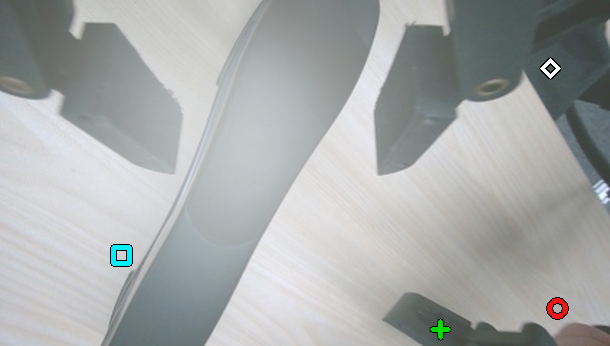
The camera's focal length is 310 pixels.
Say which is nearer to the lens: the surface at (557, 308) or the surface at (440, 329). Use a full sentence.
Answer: Of the surface at (440, 329) and the surface at (557, 308), the one nearer the lens is the surface at (440, 329).
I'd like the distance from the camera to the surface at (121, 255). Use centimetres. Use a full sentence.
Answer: The distance from the camera to the surface at (121, 255) is 19.3 cm.
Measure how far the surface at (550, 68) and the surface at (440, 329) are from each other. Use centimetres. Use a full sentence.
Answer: A string stretched from the surface at (550, 68) to the surface at (440, 329) would measure 20.9 cm.
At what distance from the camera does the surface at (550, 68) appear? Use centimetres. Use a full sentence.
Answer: Looking through the camera, the surface at (550, 68) is about 23.5 cm away.
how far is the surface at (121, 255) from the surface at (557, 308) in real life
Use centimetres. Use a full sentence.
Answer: As the crow flies, the surface at (557, 308) to the surface at (121, 255) is 37.3 cm.
